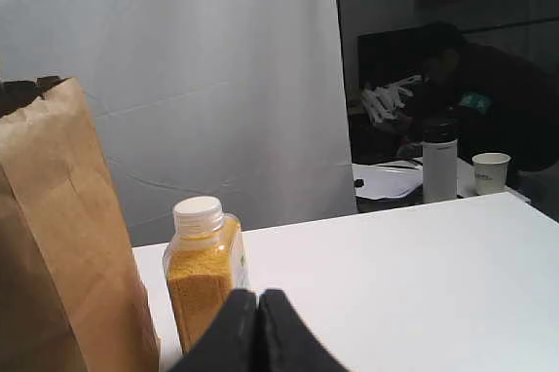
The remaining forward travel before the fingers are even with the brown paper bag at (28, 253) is 15.7 centimetres.
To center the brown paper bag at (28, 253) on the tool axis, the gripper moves 12.9 centimetres to the left and 4.7 centimetres down.
